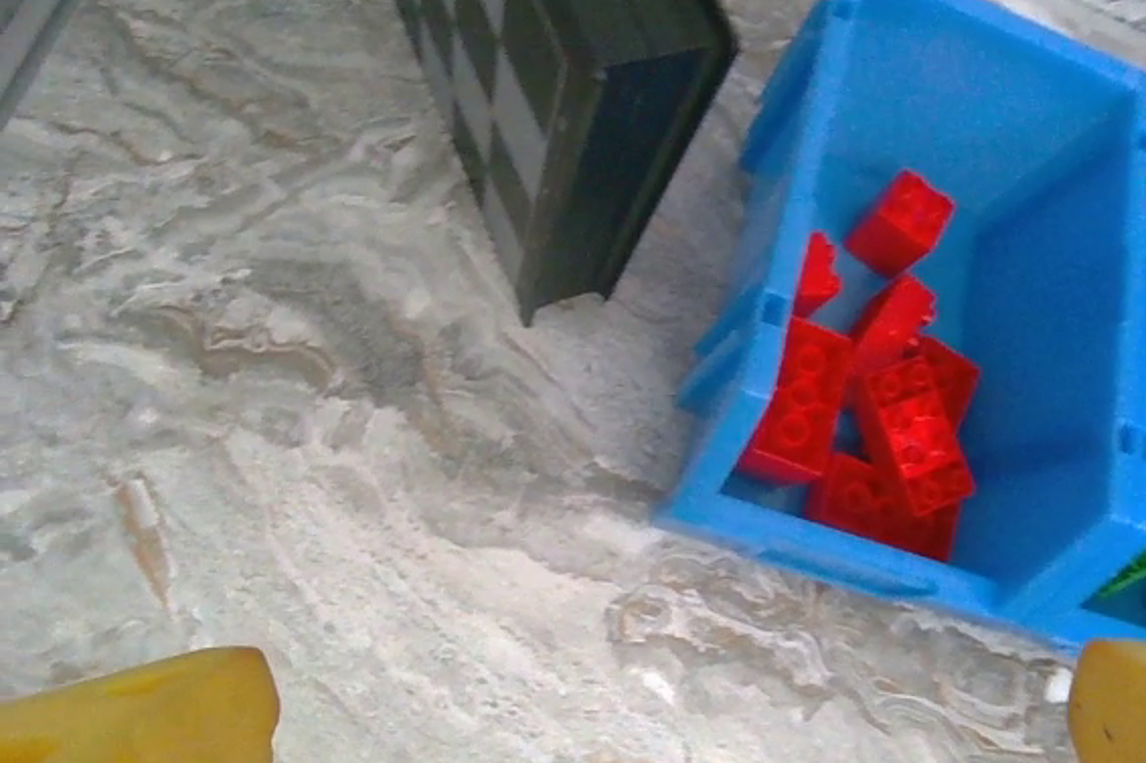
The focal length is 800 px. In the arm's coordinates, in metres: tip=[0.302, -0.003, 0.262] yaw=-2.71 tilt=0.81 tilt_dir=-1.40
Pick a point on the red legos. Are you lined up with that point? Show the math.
Red legos: pixel (877, 411)
Spot straight below the gripper: (509, 667)
Offset right in the image ≈ 0.145 m
Offset up in the image ≈ 0.104 m
Image right, in the arm's axes = (cos(yaw), sin(yaw)) = (cos(-2.71), sin(-2.71)) = (-0.908, -0.418)
Image up, in the arm's axes = (-sin(yaw), cos(yaw)) = (0.418, -0.908)
Move = offset right × image right + offset up × image up = 0.145 × (-0.908, -0.418) + 0.104 × (0.418, -0.908) = (-0.088, -0.155) m
New position = tip + move = (0.302, -0.003) + (-0.088, -0.155) = (0.214, -0.158) m
Length of the move = √((-0.088)² + (-0.155)²) = 0.178 m
Lined up (within 0.02 m)? 0.178 ≥ 0.02, so no
